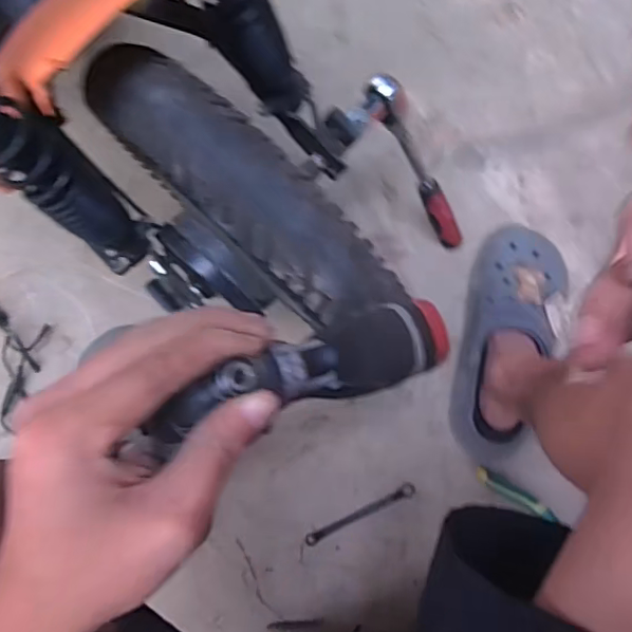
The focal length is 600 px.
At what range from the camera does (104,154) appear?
607 millimetres

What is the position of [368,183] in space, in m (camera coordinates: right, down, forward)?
(0.067, -0.170, 0.767)

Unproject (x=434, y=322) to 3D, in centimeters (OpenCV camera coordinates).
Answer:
(7.6, 0.4, 38.1)

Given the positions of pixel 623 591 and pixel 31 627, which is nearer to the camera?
pixel 31 627

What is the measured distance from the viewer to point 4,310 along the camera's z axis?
750 mm

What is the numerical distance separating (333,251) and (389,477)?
391mm

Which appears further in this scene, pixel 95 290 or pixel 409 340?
pixel 95 290

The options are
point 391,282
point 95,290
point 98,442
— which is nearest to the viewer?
point 98,442

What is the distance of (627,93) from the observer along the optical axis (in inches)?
29.99

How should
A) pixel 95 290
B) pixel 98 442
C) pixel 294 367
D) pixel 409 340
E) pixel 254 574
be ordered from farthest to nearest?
1. pixel 95 290
2. pixel 254 574
3. pixel 409 340
4. pixel 294 367
5. pixel 98 442

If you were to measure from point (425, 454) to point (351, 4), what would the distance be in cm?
60.1

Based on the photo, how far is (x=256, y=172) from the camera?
0.379m

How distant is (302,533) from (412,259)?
35.9cm

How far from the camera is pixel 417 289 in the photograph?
0.760 meters

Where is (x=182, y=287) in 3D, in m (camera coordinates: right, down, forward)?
(-0.120, -0.025, 0.539)

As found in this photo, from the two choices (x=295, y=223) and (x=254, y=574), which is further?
(x=254, y=574)

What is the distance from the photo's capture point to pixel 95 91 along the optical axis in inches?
18.74

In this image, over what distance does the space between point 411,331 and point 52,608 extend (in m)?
0.237

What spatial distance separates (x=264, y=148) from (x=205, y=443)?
225 mm

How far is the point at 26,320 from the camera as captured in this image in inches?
29.43

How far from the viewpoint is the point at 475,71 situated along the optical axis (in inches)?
30.97

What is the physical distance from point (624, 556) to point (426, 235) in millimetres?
515

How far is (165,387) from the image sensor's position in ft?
0.705
